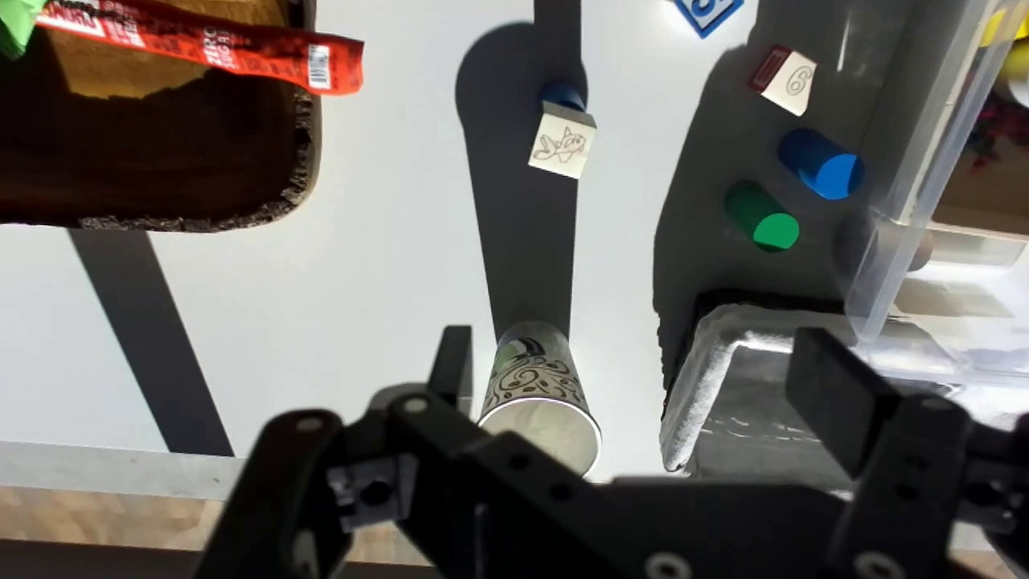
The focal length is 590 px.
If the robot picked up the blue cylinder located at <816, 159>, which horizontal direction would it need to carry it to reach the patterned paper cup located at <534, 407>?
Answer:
Left.
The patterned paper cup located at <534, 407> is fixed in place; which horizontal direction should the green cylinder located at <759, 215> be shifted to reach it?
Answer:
Left.
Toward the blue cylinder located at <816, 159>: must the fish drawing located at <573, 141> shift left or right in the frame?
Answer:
Right.
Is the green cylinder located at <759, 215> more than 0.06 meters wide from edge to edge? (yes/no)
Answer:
No.
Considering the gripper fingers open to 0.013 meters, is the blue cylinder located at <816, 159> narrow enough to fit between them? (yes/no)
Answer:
No.
